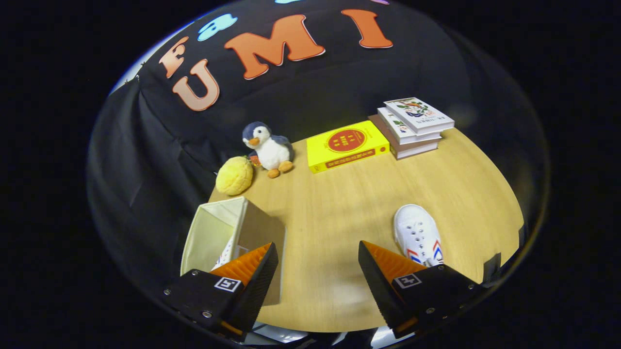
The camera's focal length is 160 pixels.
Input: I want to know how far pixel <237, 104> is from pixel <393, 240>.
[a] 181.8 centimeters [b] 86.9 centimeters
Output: b
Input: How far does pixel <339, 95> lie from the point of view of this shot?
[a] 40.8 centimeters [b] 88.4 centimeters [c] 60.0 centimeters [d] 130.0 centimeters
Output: c
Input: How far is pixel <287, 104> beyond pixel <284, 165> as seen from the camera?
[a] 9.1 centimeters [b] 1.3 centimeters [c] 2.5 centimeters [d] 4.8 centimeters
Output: a
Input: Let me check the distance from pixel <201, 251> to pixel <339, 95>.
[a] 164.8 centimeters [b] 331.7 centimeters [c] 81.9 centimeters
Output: c
